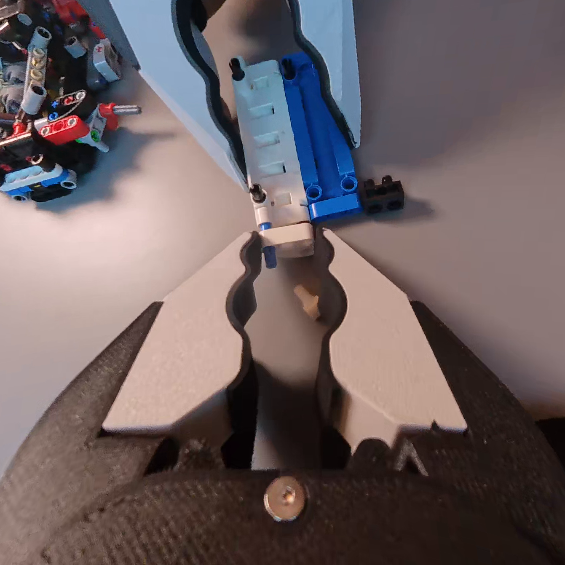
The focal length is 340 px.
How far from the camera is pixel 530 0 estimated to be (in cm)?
15.8

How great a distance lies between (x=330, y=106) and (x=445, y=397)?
120 mm

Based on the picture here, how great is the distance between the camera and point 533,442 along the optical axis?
6.2 cm

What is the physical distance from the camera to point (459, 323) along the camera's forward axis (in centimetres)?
13.2

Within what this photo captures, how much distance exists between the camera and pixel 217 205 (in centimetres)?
17.2

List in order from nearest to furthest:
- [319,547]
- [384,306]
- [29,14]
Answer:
1. [319,547]
2. [384,306]
3. [29,14]

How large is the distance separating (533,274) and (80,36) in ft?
0.966

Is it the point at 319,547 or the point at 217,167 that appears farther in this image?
the point at 217,167

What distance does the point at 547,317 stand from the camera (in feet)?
0.412

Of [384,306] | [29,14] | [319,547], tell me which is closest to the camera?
[319,547]

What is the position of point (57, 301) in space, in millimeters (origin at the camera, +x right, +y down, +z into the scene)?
(-118, 9, 181)

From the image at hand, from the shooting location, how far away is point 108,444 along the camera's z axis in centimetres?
6.3

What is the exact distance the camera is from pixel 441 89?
6.22 inches

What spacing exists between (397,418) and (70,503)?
0.186ft

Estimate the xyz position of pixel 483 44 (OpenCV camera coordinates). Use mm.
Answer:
(98, -117, 158)

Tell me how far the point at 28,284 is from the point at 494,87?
0.257 metres

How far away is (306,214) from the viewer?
0.495ft

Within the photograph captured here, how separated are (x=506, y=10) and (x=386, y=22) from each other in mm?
57

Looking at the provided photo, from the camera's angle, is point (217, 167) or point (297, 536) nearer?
point (297, 536)

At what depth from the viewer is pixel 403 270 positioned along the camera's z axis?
0.142 meters

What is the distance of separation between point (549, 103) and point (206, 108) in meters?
0.149

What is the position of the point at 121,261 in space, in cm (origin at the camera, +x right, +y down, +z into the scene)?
(-8.3, -1.2, 17.7)

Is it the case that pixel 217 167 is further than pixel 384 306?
Yes
